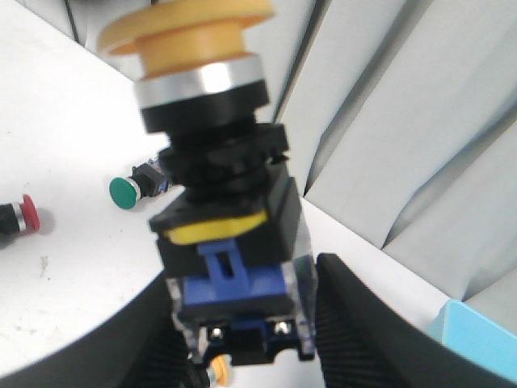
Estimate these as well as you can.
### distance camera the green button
I'd estimate 0.448 m.

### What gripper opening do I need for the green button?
Roughly 0.036 m.

